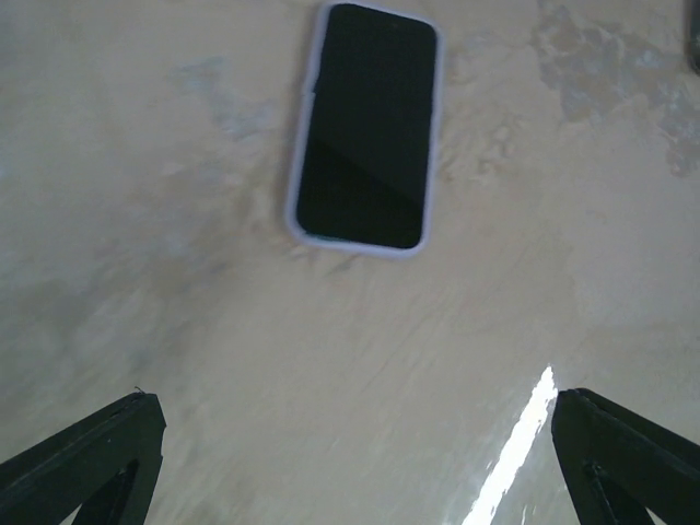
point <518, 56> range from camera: 0.281 m
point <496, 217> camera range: 0.251 m
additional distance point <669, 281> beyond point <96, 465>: 0.192 m
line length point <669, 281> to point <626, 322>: 0.044 m
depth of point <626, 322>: 0.253 m
